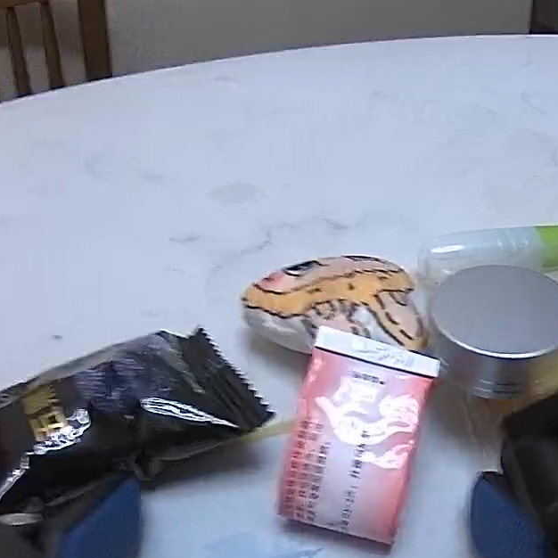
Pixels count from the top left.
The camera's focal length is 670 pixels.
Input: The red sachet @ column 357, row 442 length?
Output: 45 millimetres
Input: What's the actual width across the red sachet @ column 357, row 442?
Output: 28 millimetres
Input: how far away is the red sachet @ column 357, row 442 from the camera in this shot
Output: 148 millimetres
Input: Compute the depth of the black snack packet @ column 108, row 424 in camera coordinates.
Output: 156 millimetres
